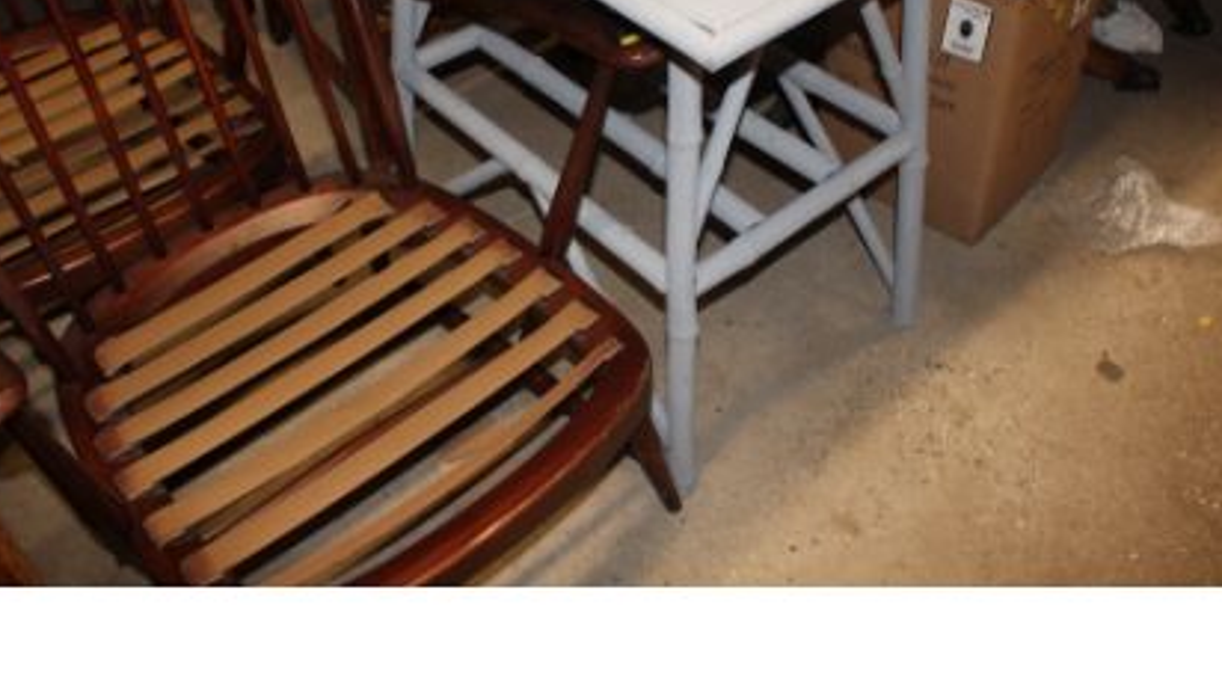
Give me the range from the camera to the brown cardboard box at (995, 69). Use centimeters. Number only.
207
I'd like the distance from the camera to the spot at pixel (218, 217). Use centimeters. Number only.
178
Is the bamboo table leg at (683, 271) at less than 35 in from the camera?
nope
